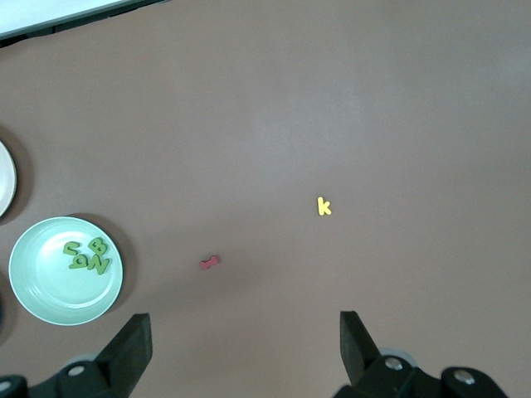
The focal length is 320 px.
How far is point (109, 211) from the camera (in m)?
0.59
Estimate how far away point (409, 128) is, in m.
0.59
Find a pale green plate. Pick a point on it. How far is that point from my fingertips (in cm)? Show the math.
Where the fingertips would meet: at (246, 317), depth ≈ 16.4 cm
Pale green plate: at (63, 296), depth ≈ 59.2 cm
Forward = object depth - fingertip depth = 59.2 - 16.4 = 42.8 cm
Right of the fingertips ≈ -36.9 cm
Down from the fingertips ≈ 11.9 cm
Straight-line distance = sqrt(forward^2 + right^2 + down^2) = sqrt(42.8^2 + (-36.9)^2 + 11.9^2) = 57.7 cm
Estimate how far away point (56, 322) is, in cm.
57.9
